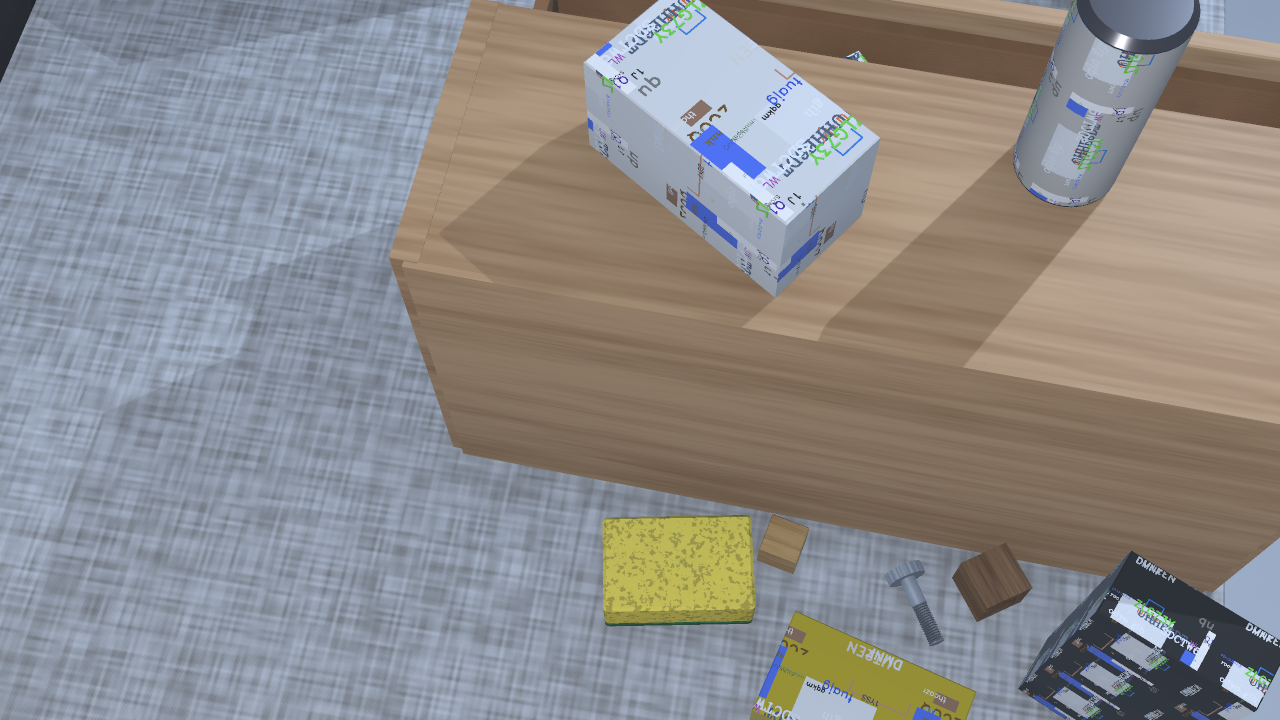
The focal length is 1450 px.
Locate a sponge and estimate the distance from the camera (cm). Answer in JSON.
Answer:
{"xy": [678, 570], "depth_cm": 88.5}

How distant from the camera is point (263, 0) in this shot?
112.0 cm

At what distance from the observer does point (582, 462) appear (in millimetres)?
927

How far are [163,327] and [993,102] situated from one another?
577 mm

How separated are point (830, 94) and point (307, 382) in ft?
1.374

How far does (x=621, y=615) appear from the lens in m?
0.885

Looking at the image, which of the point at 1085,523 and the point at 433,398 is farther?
the point at 433,398

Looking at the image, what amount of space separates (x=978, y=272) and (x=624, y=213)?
0.180 m

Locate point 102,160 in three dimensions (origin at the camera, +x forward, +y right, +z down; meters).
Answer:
(1.060, -0.392, -0.145)

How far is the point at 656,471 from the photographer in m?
0.914

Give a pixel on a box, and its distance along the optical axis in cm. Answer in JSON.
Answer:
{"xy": [728, 139], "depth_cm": 67.3}

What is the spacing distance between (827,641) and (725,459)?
122 millimetres

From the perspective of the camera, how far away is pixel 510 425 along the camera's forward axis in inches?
35.22

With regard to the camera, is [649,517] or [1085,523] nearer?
[1085,523]

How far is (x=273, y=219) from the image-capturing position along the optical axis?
1.037 metres

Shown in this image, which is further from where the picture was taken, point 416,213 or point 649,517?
point 649,517

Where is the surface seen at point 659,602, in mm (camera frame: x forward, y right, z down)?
(877, 12, 146)

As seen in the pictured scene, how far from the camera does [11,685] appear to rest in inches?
35.30

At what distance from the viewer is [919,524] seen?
0.903 metres
